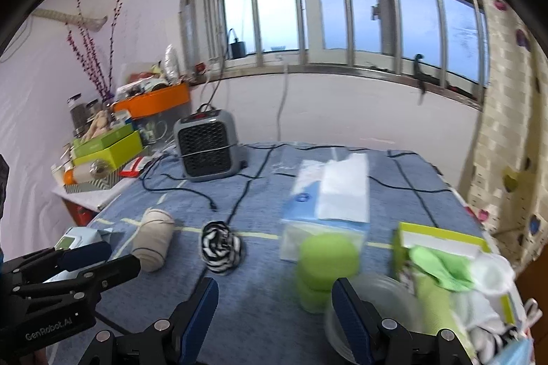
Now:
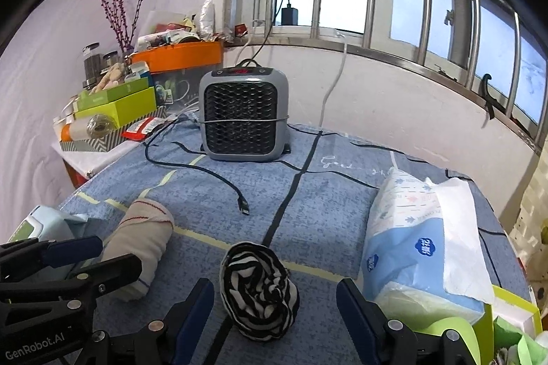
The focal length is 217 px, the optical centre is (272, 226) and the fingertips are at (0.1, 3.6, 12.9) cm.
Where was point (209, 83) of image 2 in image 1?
[180, 129]
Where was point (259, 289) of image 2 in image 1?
[219, 244]
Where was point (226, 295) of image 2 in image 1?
[202, 252]
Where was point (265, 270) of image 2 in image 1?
[221, 232]
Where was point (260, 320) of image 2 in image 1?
[219, 258]
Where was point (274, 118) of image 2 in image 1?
[227, 145]
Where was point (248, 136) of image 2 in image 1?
[212, 161]
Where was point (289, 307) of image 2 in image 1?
[234, 248]
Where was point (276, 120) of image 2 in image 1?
[229, 146]
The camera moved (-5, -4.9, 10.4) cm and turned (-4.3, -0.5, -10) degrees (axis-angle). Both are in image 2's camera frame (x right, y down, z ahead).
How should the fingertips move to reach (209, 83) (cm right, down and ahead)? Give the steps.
In image 1: (180, 129)
Lens distortion: too large to triangulate
Depth by eye ≈ 21.4 cm
Right of the camera ≈ -7.7 cm
Down from the camera ≈ -17.5 cm
From the fingertips = (right, down, depth) − fingertips = (-7.7, -17.5, 21.4) − (0.1, 3.6, 12.9) = (-7.8, -21.1, 8.5) cm
Would closing now pinch that exact spot? no
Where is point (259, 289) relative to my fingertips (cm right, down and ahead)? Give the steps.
In image 1: (219, 244)
Lens distortion: small
Without the rotation = (219, 244) rotated by (4.3, 0.5, 10) degrees = (220, 218)
Disparity in y = 218 − 289 = -71 px
Pixels from centre = 218 − 226 = -8 px
Depth = (focal length × move down − pixels from centre × move ahead) / disparity = (217 × (-4.9) − (-8) × 10.4) / (-71) = (-1063.3 − (-83.2)) / (-71) = -980.1 / (-71) = 13.8 cm
Right of the camera = (x − centre x) × depth / focal length = (259 − 272) × 13.8 / 217 = -0.8 cm
Down from the camera = (y − centre y) × depth / focal length = (289 − 226) × 13.8 / 217 = 4.0 cm
From the fingertips = (right, down, depth) − fingertips = (-0.8, 4.0, 13.8) − (0.1, 3.6, 12.9) = (-0.9, 0.4, 0.9) cm
Would closing now pinch that exact spot? maybe
